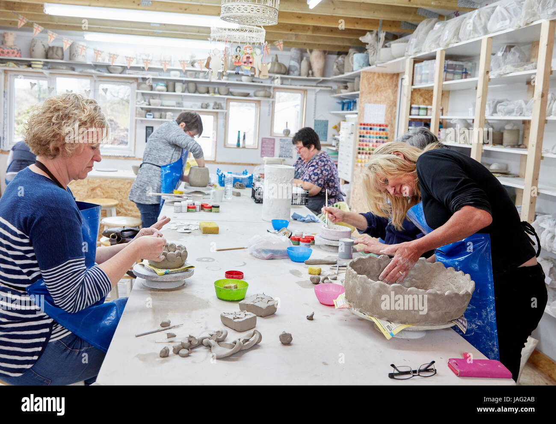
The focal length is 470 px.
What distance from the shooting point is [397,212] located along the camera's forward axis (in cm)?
238

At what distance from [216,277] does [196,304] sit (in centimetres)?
36

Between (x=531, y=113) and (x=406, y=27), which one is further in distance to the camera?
(x=406, y=27)

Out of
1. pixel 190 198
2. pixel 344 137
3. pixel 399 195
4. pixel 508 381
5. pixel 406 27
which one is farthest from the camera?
pixel 344 137

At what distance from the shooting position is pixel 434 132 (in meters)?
5.20

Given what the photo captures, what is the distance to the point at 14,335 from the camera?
1.57 meters

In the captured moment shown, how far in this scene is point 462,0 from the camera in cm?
522

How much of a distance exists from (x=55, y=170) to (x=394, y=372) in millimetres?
1320

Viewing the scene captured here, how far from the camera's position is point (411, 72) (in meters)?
5.76

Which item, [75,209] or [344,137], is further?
[344,137]

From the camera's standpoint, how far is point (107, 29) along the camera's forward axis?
26.8 ft

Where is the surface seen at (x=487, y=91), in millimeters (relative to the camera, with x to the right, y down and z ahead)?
(2059, -1179, 4645)

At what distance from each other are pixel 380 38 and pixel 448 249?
5.42 metres

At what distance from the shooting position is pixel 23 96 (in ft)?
29.2

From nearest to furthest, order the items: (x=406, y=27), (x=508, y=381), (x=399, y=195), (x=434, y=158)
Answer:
(x=508, y=381), (x=434, y=158), (x=399, y=195), (x=406, y=27)

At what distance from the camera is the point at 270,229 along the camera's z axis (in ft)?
10.6

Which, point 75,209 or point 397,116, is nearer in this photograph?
point 75,209

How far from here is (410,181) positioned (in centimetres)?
216

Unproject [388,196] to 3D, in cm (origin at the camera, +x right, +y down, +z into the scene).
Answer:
(54, -8, 233)

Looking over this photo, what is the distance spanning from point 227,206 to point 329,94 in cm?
568

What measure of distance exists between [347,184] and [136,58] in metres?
4.36

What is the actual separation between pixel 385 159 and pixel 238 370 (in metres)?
1.20

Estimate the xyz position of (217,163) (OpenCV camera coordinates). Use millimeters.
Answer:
(-1194, -947, 9273)
